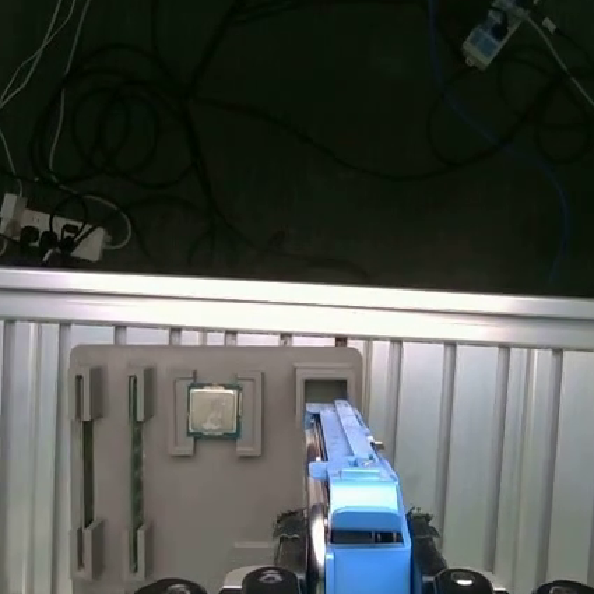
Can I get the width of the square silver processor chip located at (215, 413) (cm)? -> 3.4 centimetres.
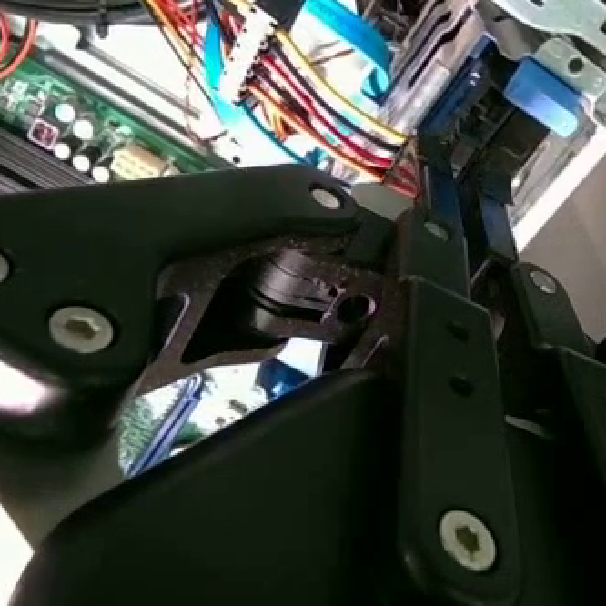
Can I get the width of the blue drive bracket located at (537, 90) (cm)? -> 1.0 centimetres.
